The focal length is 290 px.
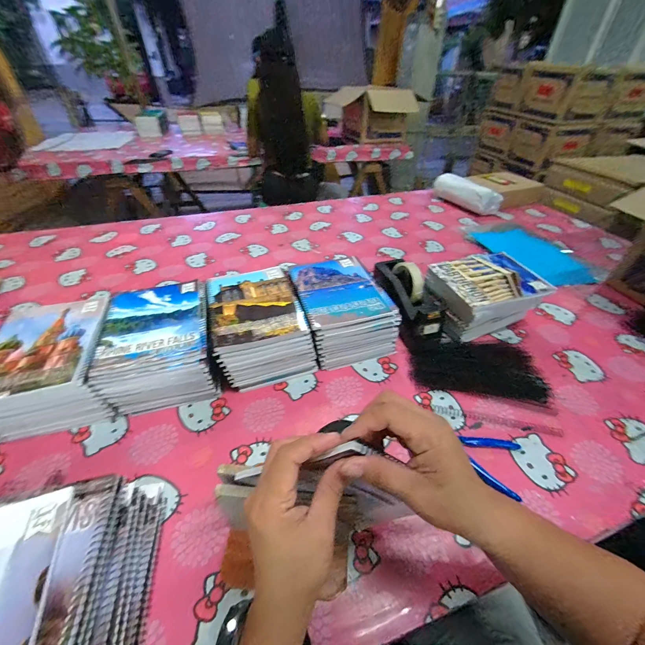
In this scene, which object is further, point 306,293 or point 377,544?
point 306,293

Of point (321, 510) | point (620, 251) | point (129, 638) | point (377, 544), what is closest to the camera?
point (321, 510)

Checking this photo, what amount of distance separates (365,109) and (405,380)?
194.5cm

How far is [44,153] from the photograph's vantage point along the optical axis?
1.532 meters

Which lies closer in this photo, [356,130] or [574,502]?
[574,502]

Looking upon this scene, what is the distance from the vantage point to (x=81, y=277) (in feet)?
2.589

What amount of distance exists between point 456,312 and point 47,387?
2.244ft

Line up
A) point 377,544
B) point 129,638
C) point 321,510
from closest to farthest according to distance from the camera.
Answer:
point 321,510, point 129,638, point 377,544

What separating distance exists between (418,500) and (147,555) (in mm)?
328

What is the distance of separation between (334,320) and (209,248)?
1.969 ft

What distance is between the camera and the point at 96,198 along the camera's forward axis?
1785 mm

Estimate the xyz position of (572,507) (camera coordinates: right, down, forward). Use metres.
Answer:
(0.339, 0.252, 0.399)

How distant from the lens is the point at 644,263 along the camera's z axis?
681 millimetres

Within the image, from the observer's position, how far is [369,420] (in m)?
0.217

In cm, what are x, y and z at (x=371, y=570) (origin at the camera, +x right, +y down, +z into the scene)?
(5.8, 29.6, 35.0)

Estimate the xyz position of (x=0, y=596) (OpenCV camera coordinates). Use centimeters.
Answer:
(-26.9, 22.9, 24.6)

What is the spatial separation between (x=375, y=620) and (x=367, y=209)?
3.684 feet

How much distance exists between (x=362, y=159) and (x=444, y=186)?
0.985 m

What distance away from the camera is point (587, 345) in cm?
61.3

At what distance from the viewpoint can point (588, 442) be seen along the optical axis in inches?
18.43

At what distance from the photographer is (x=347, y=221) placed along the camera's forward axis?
1077 mm

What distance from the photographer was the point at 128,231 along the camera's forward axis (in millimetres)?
982

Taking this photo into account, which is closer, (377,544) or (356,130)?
(377,544)
